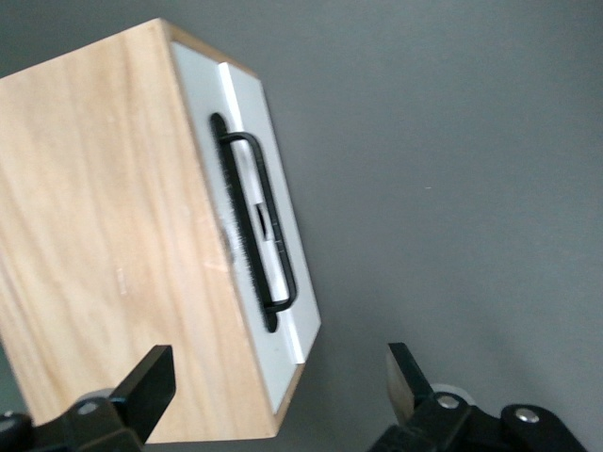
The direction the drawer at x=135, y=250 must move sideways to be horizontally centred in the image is right.
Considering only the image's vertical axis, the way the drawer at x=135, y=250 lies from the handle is down.
